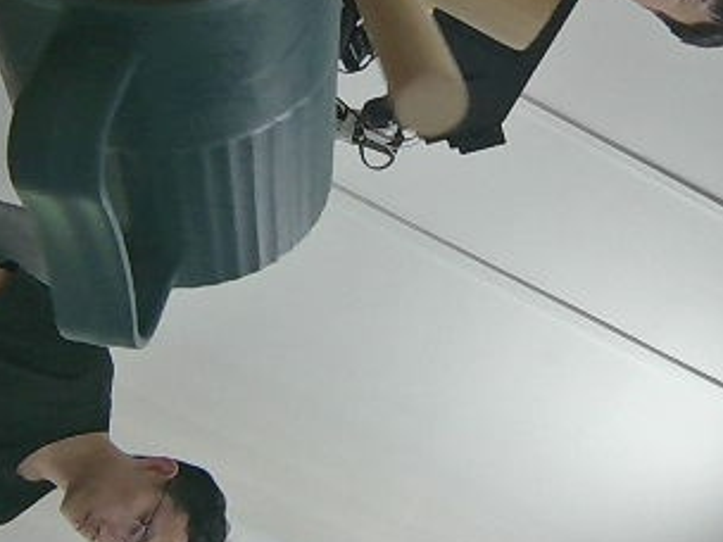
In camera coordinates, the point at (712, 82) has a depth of 2.385 m.
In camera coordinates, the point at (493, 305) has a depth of 2.731 m.
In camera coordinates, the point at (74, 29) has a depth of 0.213 m.
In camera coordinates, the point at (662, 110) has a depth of 2.433 m.
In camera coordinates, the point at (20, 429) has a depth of 1.849 m.
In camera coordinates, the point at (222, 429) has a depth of 2.998 m.
